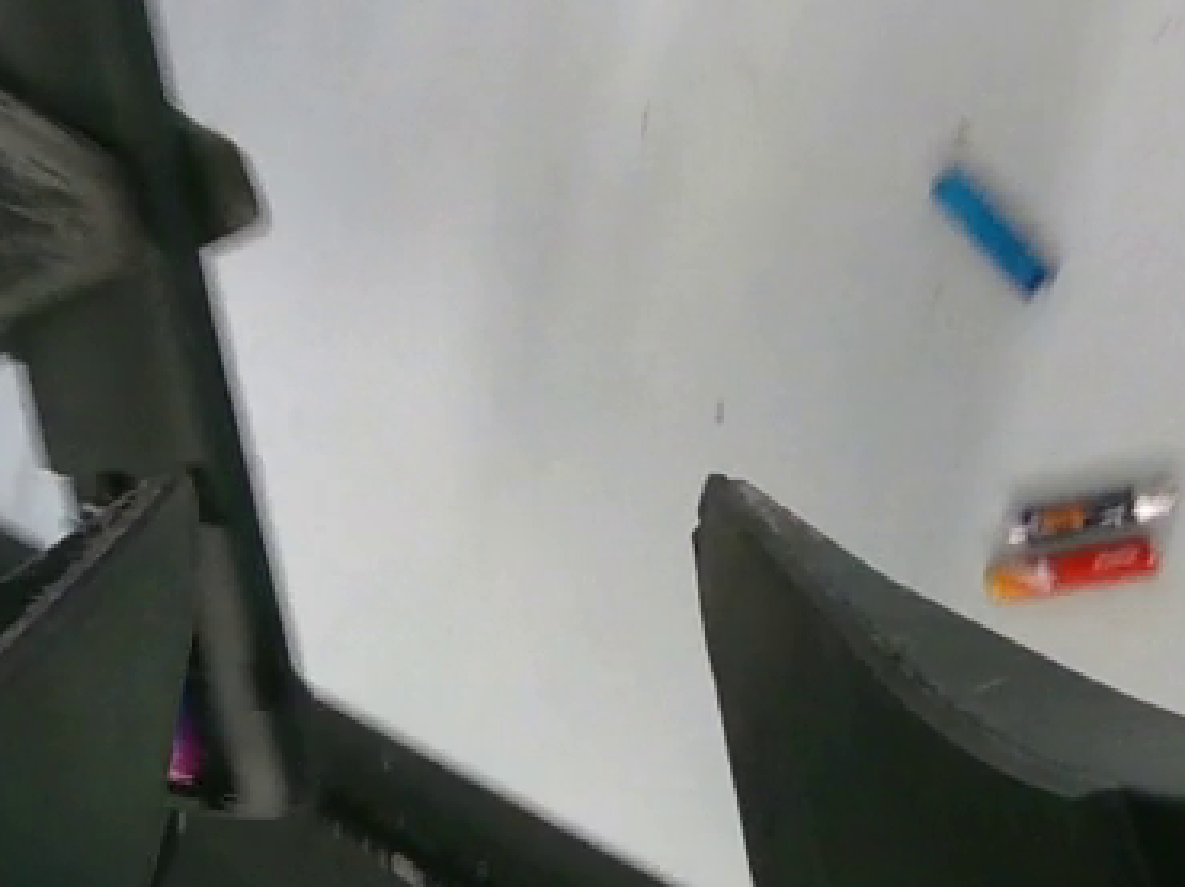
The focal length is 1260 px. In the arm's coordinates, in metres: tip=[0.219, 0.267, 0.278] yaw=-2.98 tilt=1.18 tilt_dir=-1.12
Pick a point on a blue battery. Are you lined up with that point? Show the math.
Blue battery: at (965, 200)
Spot straight below the gripper: (975, 560)
Offset right in the image ≈ 0.010 m
Offset up in the image ≈ 0.102 m
Image right, in the arm's axes = (cos(yaw), sin(yaw)) = (cos(-2.98), sin(-2.98)) = (-0.987, -0.161)
Image up, in the arm's axes = (-sin(yaw), cos(yaw)) = (0.161, -0.987)
Move = offset right × image right + offset up × image up = 0.010 × (-0.987, -0.161) + 0.102 × (0.161, -0.987) = (0.007, -0.102) m
Goal = tip + move = (0.219, 0.267) + (0.007, -0.102) = (0.226, 0.165) m
Distance to move = √(0.007² + (-0.102)²) = 0.102 m
Lined up (within 0.02 m)? 0.102 ≥ 0.02, so no
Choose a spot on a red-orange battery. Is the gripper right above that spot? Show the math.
Red-orange battery: at (1013, 577)
Spot straight below the gripper: (975, 560)
Offset right in the image ≈ 0.011 m
Offset up in the image ≈ -0.005 m
Image right, in the arm's axes = (cos(yaw), sin(yaw)) = (cos(-2.98), sin(-2.98)) = (-0.987, -0.161)
Image up, in the arm's axes = (-sin(yaw), cos(yaw)) = (0.161, -0.987)
Move = offset right × image right + offset up × image up = 0.011 × (-0.987, -0.161) + (-0.005) × (0.161, -0.987) = (-0.012, 0.003) m
Goal = tip + move = (0.219, 0.267) + (-0.012, 0.003) = (0.207, 0.270) m
Distance to move = √((-0.012)² + 0.003²) = 0.012 m
Lined up (within 0.02 m)? 0.012 < 0.02, so yes
